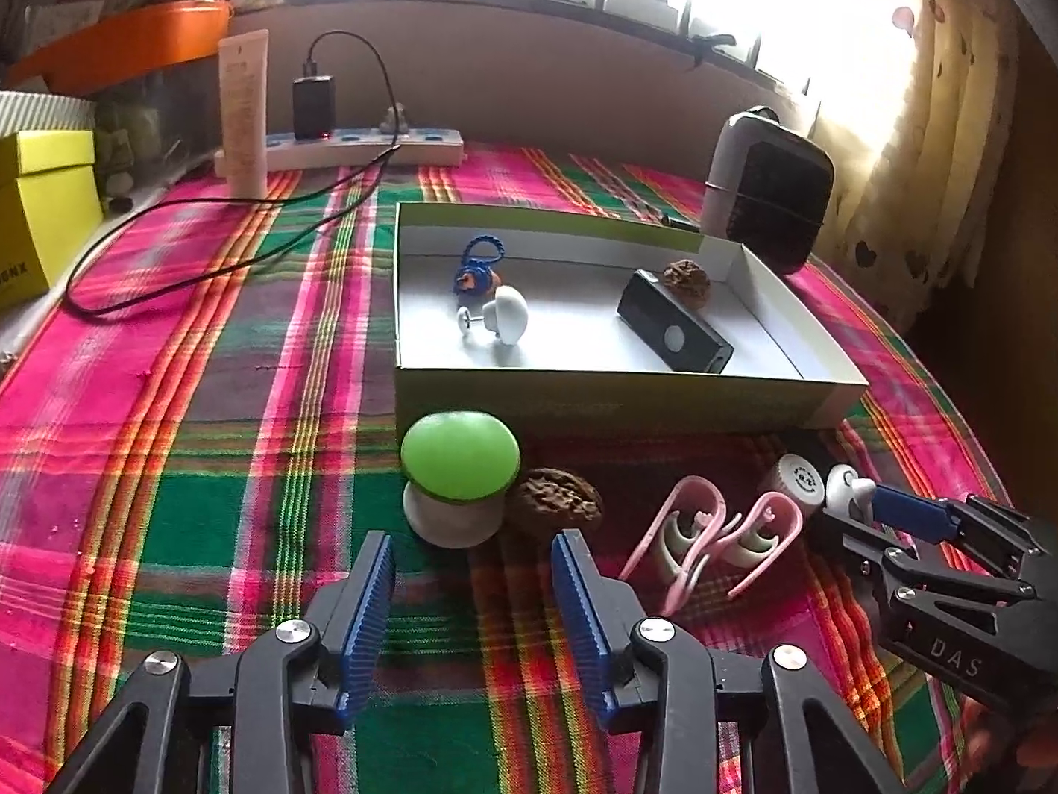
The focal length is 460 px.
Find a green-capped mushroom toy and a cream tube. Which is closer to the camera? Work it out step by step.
Green-capped mushroom toy: pixel (458, 458), depth ≈ 12.6 cm
Cream tube: pixel (242, 91), depth ≈ 24.4 cm
Depths: 12.6 < 24.4
Closer to the camera: green-capped mushroom toy
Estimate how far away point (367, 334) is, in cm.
20.5
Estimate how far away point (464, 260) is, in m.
0.223
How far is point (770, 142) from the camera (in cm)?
25.0
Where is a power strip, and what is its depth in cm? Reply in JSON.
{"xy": [354, 145], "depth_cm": 37.0}
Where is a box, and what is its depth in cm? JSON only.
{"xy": [578, 374], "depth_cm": 14.7}
